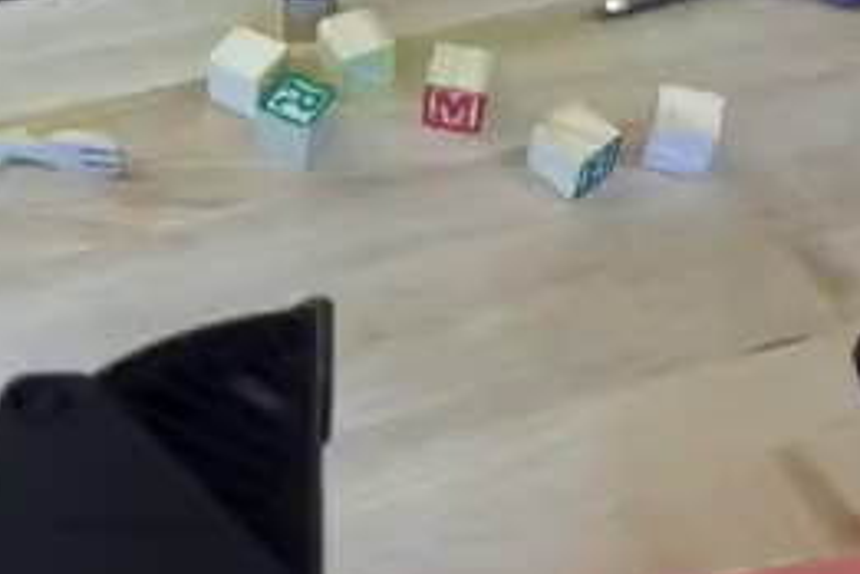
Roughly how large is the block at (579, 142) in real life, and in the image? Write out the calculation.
Actual size ≈ 4.0 cm
Edges: (547, 181), (602, 115)
Size in the image = √((602 − 547)² + (181 − 115)²) = 86 px
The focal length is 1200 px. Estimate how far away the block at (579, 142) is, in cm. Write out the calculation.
Distance from the camera = focal length × actual size / size in the image = 1200 × 4.0 / 86 = 55.8 cm
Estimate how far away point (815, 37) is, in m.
0.614
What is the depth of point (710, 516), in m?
0.469
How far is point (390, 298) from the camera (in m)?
0.524
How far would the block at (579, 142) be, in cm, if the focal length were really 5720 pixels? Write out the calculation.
Distance from the camera = focal length × actual size / size in the image = 5720 × 4.0 / 86 = 266.0 cm
